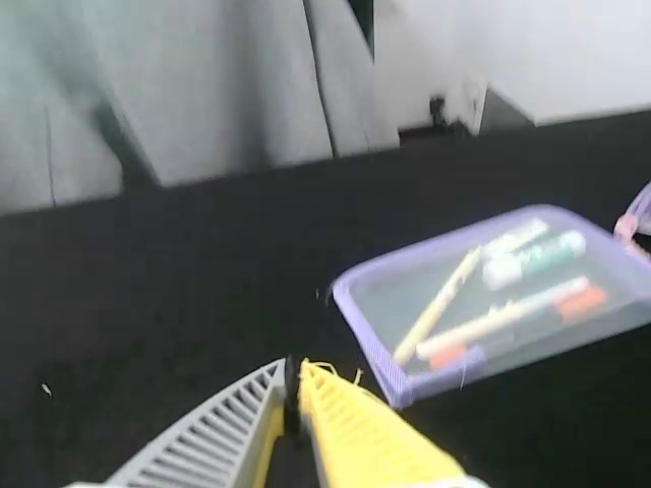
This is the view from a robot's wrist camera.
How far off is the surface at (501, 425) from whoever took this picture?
around 27.3cm
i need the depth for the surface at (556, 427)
around 26.9cm
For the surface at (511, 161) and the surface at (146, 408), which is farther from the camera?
the surface at (511, 161)
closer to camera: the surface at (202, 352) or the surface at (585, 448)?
the surface at (585, 448)
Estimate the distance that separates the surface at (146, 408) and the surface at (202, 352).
around 4.9cm
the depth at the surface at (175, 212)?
around 43.4cm
